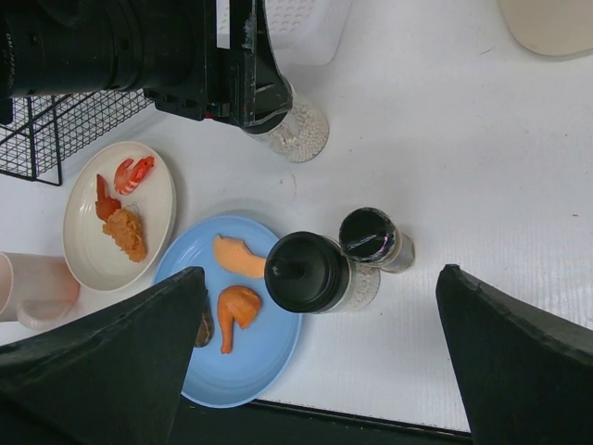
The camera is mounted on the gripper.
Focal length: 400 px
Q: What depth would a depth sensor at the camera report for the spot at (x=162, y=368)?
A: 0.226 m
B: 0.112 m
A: B
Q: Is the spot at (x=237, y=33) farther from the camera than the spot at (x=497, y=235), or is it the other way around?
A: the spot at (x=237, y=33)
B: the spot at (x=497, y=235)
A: B
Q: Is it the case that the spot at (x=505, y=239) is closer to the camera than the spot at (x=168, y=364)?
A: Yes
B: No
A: B
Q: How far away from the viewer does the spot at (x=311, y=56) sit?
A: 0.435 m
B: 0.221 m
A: A
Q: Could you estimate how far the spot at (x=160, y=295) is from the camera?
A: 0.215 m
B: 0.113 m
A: B
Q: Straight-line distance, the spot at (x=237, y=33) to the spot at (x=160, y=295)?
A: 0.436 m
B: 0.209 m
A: B
